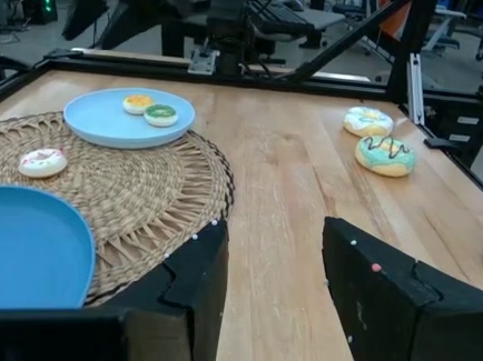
Provide the 3D position vector of the donut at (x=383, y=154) in the camera's frame, axes x right, y down, z forward, in centimetres. [19.6, -1.3, 48.8]
